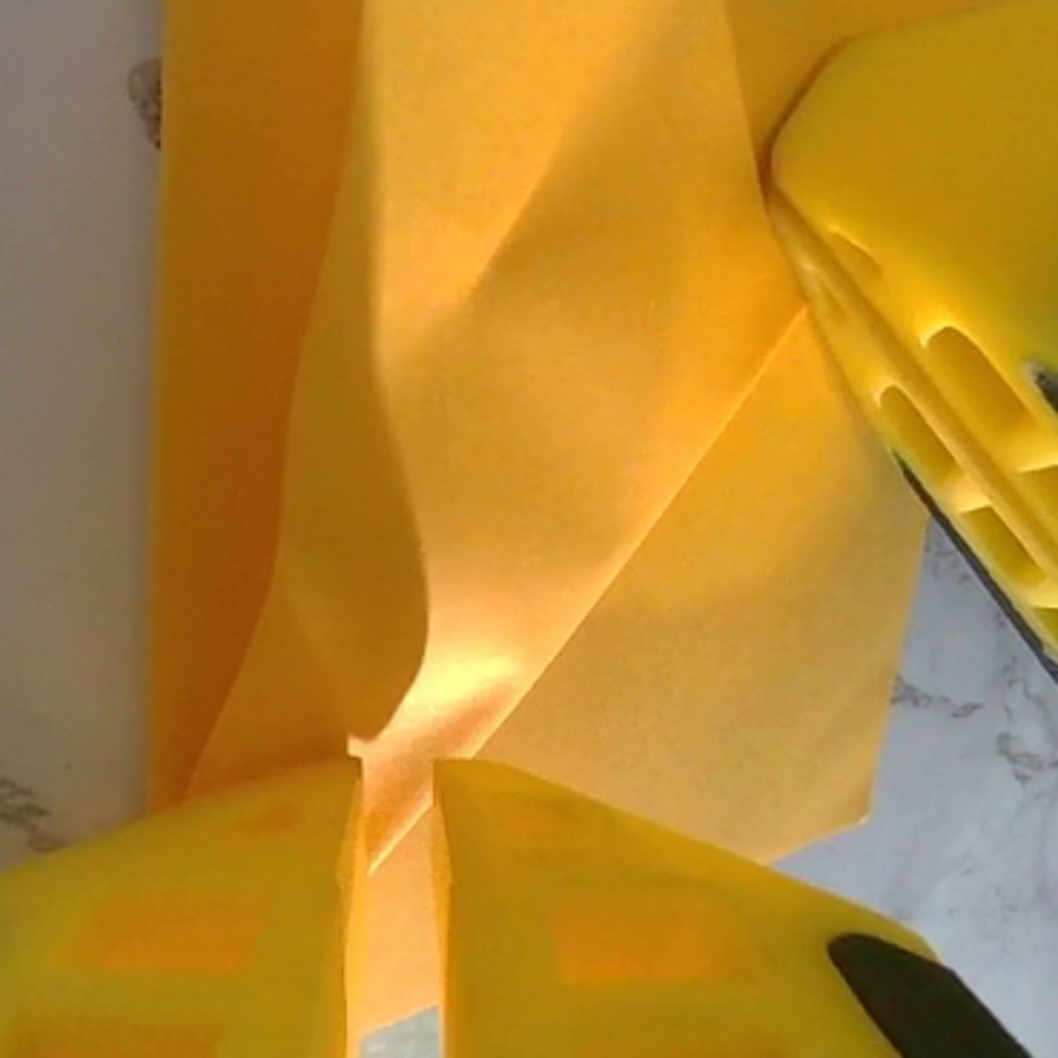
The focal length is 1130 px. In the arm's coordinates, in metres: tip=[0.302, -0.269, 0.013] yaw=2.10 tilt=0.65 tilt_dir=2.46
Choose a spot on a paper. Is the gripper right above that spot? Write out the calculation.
Paper: at (523, 485)
Going straight down, the gripper lands at: (389, 808)
Gap right in the image ≈ 0.013 m
Gap up in the image ≈ 0.027 m
Image right, in the arm's axes = (cos(yaw), sin(yaw)) = (cos(2.10), sin(2.10)) = (-0.505, 0.863)
Image up, in the arm's axes = (-sin(yaw), cos(yaw)) = (-0.863, -0.505)
Move = gap right · image right + gap up · image up = 0.013 · (-0.505, 0.863) + 0.027 · (-0.863, -0.505) = (-0.030, -0.002) m
Target = tip + move = (0.302, -0.269) + (-0.030, -0.002) = (0.272, -0.271) m
Distance to move = √((-0.030)² + (-0.002)²) = 0.030 m
Lined up (within 0.02 m)? 0.030 ≥ 0.02, so no
